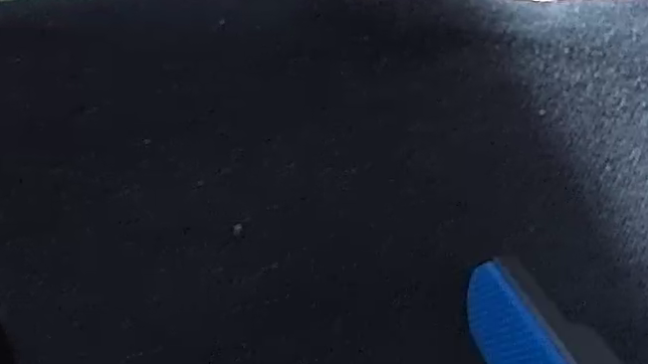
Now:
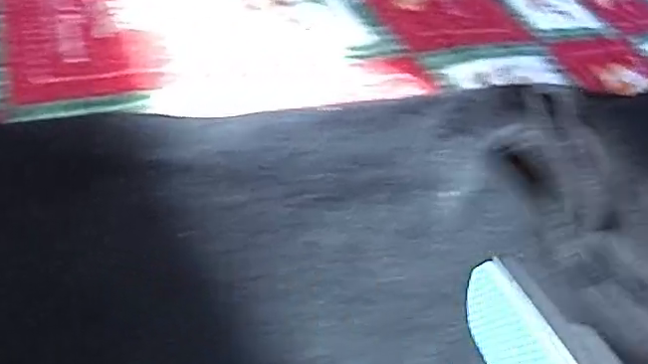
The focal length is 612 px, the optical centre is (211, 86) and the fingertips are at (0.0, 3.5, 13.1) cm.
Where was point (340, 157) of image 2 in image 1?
out of view
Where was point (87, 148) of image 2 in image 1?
[429, 19]
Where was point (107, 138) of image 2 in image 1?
[448, 10]
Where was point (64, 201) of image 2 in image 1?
[405, 74]
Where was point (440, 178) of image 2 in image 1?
out of view
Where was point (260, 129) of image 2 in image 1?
[584, 12]
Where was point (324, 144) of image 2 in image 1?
[640, 30]
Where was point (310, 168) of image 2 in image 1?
[634, 52]
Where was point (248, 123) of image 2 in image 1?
[571, 6]
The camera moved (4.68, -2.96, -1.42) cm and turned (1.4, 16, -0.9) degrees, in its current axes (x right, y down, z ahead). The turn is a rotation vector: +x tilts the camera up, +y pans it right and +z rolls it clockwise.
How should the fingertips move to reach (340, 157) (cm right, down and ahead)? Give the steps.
Match in image 1: out of view, so can't triangulate
Depth ≈ 19.3 cm
Right of the camera = (x - centre x) * depth / focal length = (340 - 211) * 19.3 / 612 = 4.1 cm
Down from the camera = (y - centre y) * depth / focal length = (157 - 86) * 19.3 / 612 = 2.2 cm
From the fingertips = (right, down, depth) - fingertips = (4.1, 2.2, 19.3) - (0.0, 3.5, 13.1) = (4.1, -1.3, 6.2) cm
Would closing now pinch that exact spot? no
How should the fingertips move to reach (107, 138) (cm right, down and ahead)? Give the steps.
Match in image 1: (448, 10)
Lens distortion: too large to triangulate
Depth ≈ 17.2 cm
Right of the camera = (x - centre x) * depth / focal length = (107 - 211) * 17.2 / 612 = -2.9 cm
Down from the camera = (y - centre y) * depth / focal length = (138 - 86) * 17.2 / 612 = 1.5 cm
From the fingertips = (right, down, depth) - fingertips = (-2.9, 1.5, 17.2) - (0.0, 3.5, 13.1) = (-2.9, -2.0, 4.1) cm
Would closing now pinch that exact spot? no
